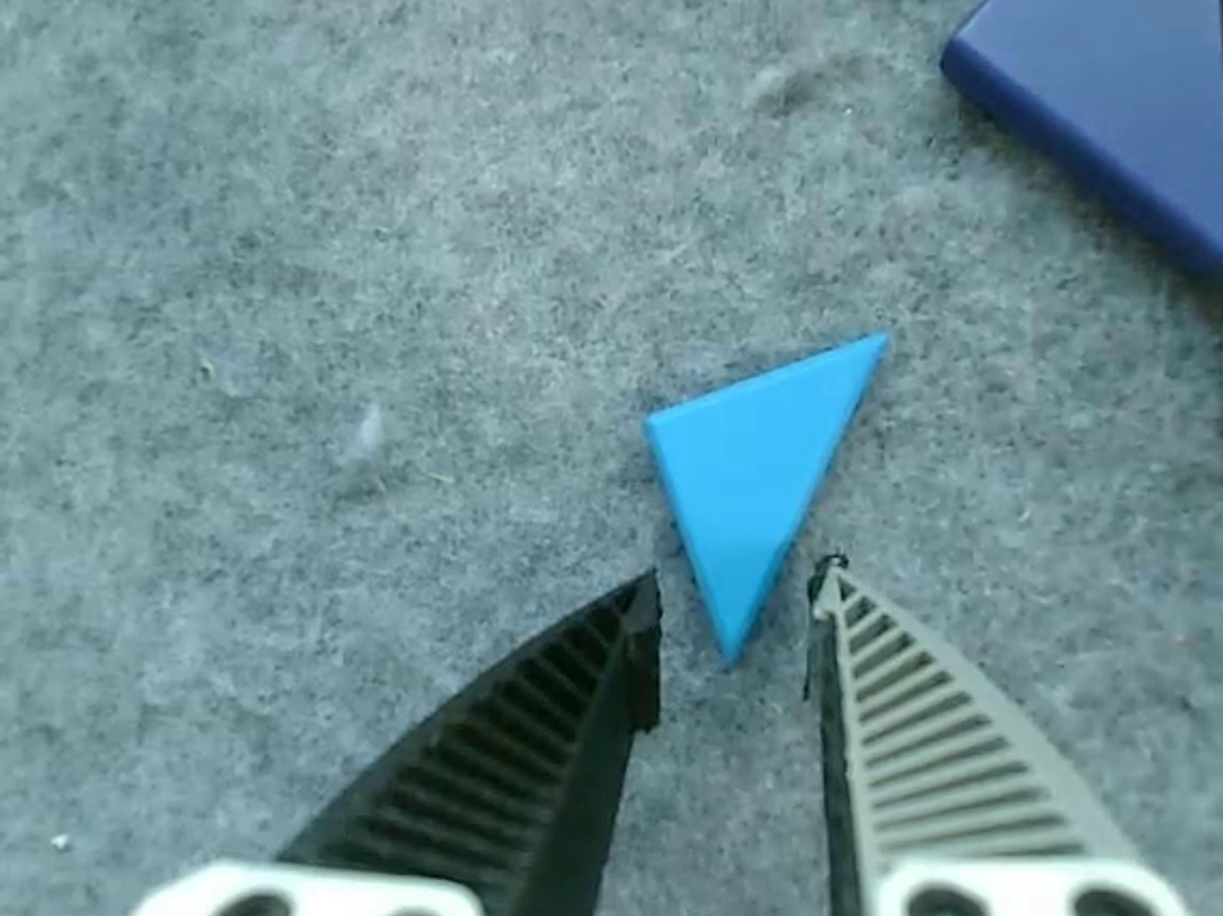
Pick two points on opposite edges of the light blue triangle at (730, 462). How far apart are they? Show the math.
Real span ≈ 2.4 cm
Opposite edges: (646, 423), (809, 499)
Span in pixels = √((809 − 646)² + (499 − 423)²) = 180 px
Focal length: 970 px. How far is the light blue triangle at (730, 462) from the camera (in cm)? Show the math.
Distance from the camera = focal length × real span / span in pixels = 970 × 2.4 / 180 = 12.9 cm
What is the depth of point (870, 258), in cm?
13.5
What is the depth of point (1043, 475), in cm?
13.0
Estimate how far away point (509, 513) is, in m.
0.140
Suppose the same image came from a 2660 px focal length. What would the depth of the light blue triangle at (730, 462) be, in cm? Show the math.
Distance from the camera = focal length × real span / span in pixels = 2660 × 2.4 / 180 = 35.5 cm
